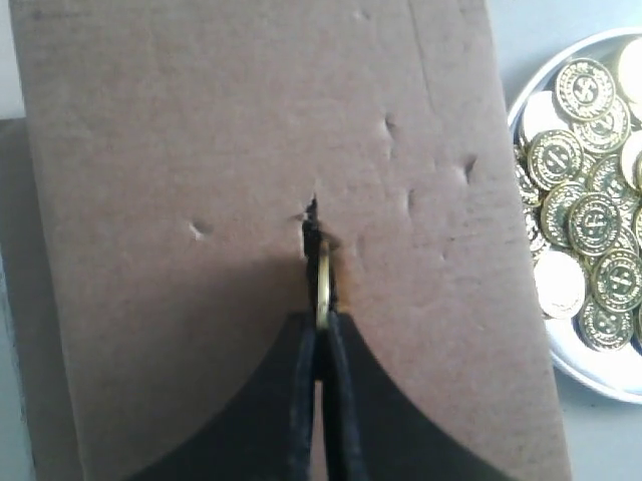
<question>Compare the depth of the spot at <357, 428> and the spot at <253, 288>; which is closer to the camera?</question>
<answer>spot at <357, 428></answer>
<question>Let me know the depth of the spot at <58, 241>. Use centimeters.</question>
<answer>12.5</answer>
<question>What is the Euclidean distance between the spot at <357, 428> and the spot at <253, 288> (centimeters)?</question>
<answer>6.8</answer>
